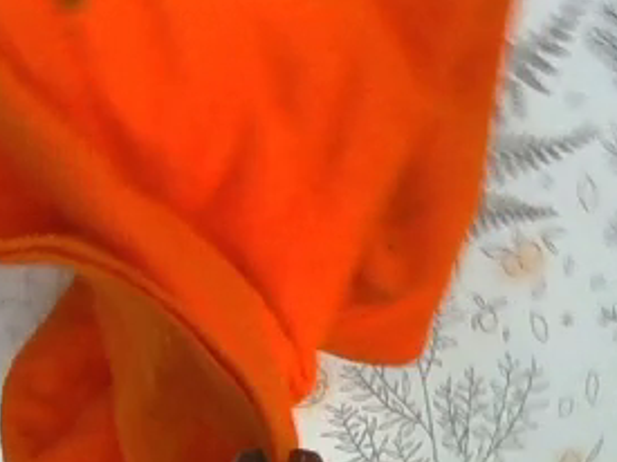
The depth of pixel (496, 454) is 29.4 cm.
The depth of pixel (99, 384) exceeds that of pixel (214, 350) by 6.5 cm.
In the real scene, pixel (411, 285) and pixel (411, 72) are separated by 5.7 cm, point to point.
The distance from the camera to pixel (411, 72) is 23.9 cm.
